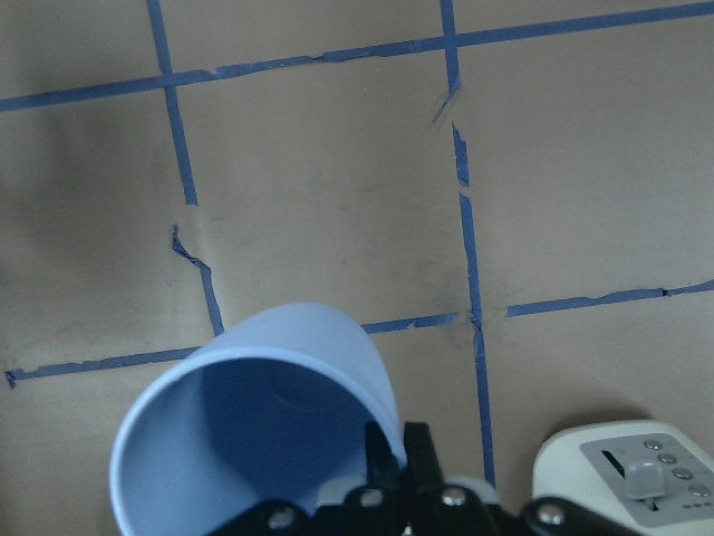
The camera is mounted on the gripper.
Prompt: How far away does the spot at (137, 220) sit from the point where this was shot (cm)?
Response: 44.8

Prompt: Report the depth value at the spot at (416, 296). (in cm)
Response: 46.6

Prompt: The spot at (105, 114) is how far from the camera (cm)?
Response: 42.9

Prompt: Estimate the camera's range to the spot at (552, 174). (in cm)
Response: 44.5

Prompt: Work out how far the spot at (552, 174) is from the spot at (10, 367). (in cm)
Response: 52.1

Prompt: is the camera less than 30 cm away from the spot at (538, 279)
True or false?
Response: False

